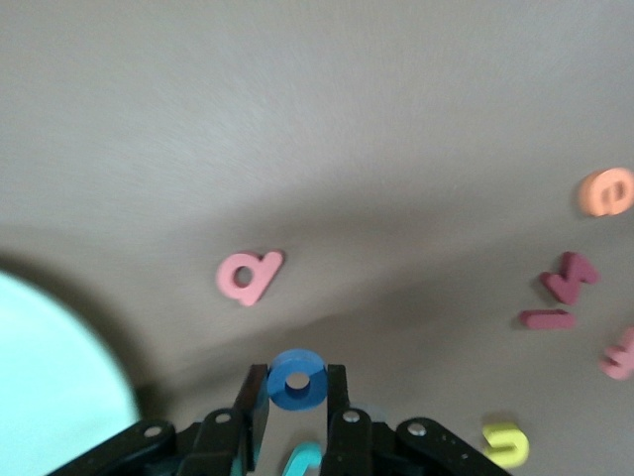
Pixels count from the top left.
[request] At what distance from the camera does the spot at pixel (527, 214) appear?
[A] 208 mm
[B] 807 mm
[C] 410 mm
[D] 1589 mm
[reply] [A] 208 mm
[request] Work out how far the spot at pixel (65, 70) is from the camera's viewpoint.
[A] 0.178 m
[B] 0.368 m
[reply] [A] 0.178 m
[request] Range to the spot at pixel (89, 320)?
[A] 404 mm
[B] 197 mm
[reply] [B] 197 mm
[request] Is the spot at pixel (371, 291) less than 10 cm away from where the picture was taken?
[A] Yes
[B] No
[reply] [B] No
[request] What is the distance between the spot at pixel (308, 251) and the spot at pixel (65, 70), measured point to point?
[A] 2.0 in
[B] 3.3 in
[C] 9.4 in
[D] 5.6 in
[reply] [D] 5.6 in
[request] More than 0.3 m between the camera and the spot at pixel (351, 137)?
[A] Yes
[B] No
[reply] [B] No
